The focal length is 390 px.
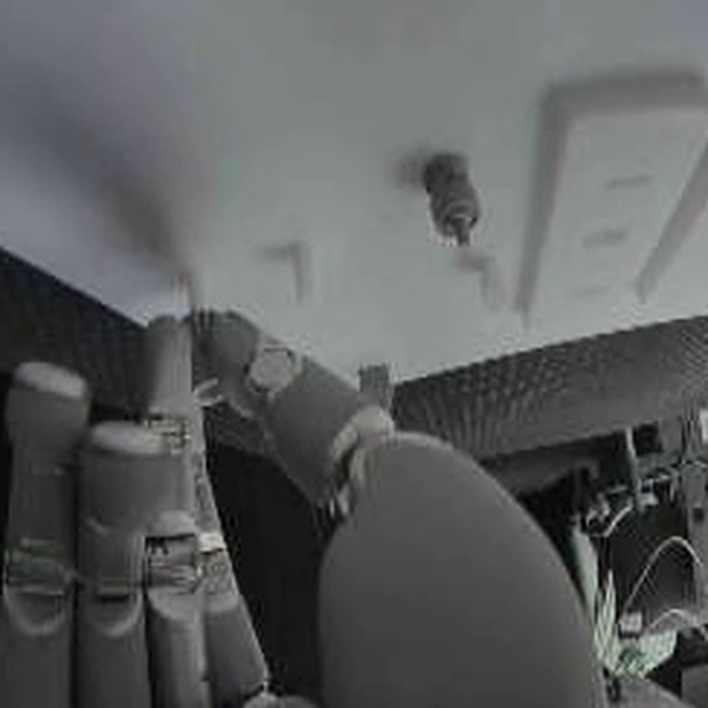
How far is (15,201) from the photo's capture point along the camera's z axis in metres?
0.084

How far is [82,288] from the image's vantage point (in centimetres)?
12.4

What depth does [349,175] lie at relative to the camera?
114mm

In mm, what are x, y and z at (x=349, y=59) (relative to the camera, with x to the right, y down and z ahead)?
(1, -54, 84)

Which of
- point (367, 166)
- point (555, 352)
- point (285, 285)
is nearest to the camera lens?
point (367, 166)

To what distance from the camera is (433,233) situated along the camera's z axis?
5.55 inches

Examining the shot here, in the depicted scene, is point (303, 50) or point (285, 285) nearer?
point (303, 50)

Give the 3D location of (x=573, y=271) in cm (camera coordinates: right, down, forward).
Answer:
(9.2, -3.1, 15.6)

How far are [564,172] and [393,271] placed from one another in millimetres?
71

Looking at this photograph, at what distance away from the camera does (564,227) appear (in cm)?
13.2

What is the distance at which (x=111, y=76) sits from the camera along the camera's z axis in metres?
0.071

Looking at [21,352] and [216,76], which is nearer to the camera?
[216,76]

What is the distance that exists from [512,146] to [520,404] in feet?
0.947

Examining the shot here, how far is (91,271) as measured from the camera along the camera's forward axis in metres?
0.119

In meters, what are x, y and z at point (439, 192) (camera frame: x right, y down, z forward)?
(0.025, -0.037, 0.111)

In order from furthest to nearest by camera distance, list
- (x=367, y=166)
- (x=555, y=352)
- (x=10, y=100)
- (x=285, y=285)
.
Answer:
1. (x=555, y=352)
2. (x=285, y=285)
3. (x=367, y=166)
4. (x=10, y=100)

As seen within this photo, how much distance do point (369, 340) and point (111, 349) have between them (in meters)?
0.132

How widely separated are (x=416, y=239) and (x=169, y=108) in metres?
0.089

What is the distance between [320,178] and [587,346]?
223 millimetres

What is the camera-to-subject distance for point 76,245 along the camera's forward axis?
0.351ft

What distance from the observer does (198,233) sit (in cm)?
12.0

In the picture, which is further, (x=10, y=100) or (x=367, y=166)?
(x=367, y=166)

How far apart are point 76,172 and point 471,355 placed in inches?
8.59
